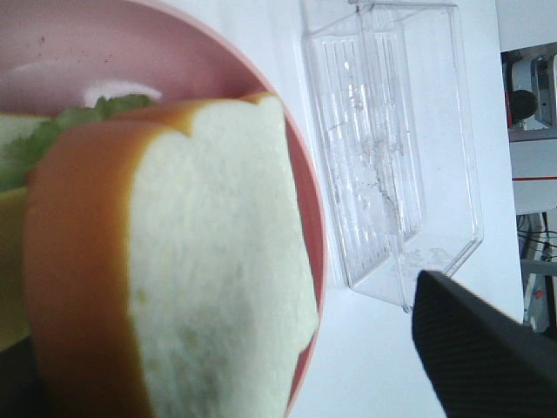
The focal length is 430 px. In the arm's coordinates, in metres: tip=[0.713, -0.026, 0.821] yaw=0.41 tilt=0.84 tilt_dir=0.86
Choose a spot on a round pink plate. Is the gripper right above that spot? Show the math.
Round pink plate: pixel (70, 52)
Where the gripper would land: (124, 258)
Gap right in the image: about -0.023 m
Gap up in the image: about 0.079 m
Image right, in the arm's axes = (cos(yaw), sin(yaw)) = (cos(0.41), sin(0.41)) = (0.917, 0.399)
Image up, in the arm's axes = (-sin(yaw), cos(yaw)) = (-0.399, 0.917)
Move = gap right * image right + gap up * image up = -0.023 * (0.917, 0.399) + 0.079 * (-0.399, 0.917) = (-0.053, 0.063) m
New position = tip + move = (0.713, -0.026) + (-0.053, 0.063) = (0.660, 0.037) m
Length of the move = sqrt((-0.053)^2 + 0.063^2) = 0.082 m
Lined up (within 0.02 m)? 0.082 >= 0.02, so no
